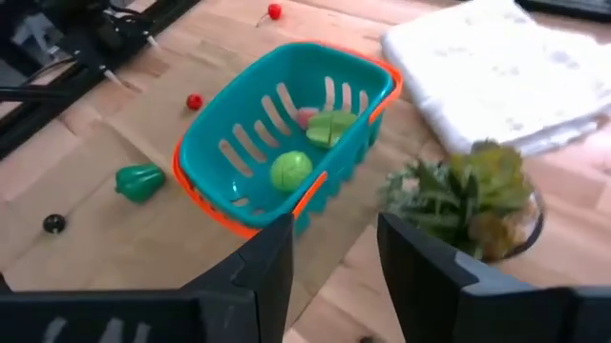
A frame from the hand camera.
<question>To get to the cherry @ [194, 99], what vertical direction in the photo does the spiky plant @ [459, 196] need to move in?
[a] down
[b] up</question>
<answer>[b]</answer>
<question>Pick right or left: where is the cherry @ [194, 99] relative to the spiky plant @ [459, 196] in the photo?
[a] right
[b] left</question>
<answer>[b]</answer>
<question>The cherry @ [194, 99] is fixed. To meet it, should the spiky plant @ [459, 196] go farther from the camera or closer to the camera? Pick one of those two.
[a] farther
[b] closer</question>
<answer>[a]</answer>
